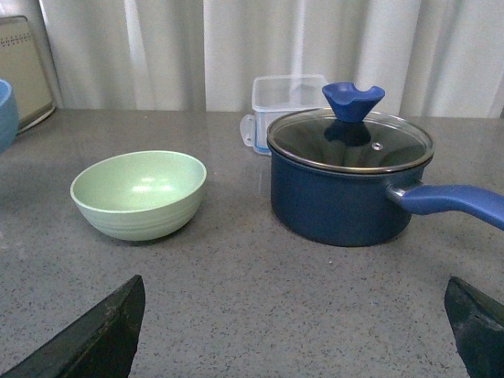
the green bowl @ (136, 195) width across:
12.4cm
